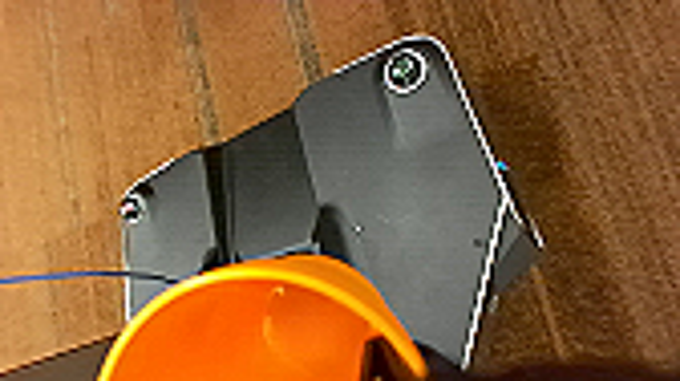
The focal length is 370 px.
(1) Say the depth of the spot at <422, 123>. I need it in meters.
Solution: 0.451m
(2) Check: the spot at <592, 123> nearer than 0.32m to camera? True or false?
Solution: False
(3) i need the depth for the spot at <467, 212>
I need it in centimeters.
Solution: 43.2cm
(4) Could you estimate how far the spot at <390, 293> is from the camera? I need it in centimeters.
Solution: 46.4cm
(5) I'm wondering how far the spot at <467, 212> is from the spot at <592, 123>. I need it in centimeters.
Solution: 36.2cm
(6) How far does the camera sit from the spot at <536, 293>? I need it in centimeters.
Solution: 64.3cm
